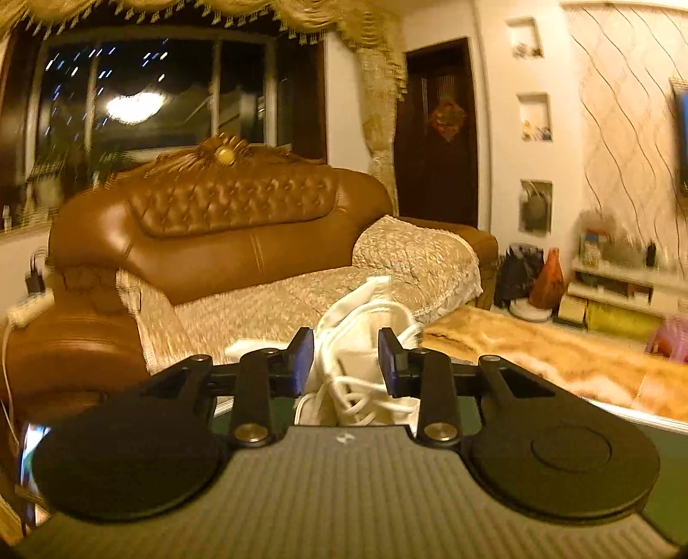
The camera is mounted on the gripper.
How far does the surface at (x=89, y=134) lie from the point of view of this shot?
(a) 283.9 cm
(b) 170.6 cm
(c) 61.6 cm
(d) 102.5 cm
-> b
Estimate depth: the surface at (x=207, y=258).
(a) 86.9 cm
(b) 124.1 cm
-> b
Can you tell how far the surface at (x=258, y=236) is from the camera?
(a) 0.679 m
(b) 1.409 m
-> b
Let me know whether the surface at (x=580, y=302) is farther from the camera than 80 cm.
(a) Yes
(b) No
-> a
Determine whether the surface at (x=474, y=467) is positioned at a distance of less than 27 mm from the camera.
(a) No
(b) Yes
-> a
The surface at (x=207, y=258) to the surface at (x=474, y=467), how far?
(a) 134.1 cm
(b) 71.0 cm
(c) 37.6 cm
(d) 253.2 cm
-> a
